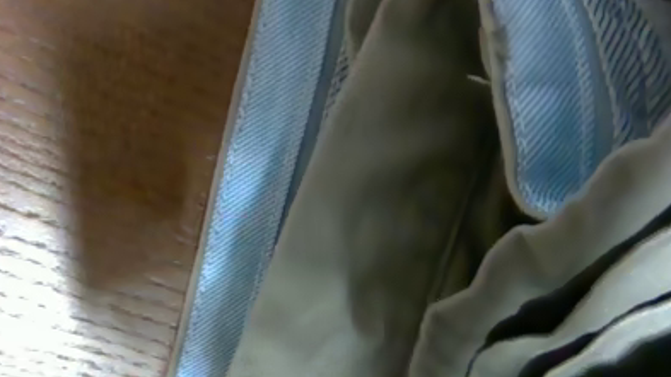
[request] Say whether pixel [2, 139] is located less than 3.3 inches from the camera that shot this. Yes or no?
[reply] No.
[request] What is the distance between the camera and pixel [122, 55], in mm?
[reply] 113 millimeters.
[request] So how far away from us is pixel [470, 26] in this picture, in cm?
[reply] 12.6 centimeters.
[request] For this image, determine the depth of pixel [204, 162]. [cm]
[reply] 12.3 centimeters.
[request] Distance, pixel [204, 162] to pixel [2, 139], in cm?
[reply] 4.2 centimeters.
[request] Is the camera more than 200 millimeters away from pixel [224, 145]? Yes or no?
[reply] No.
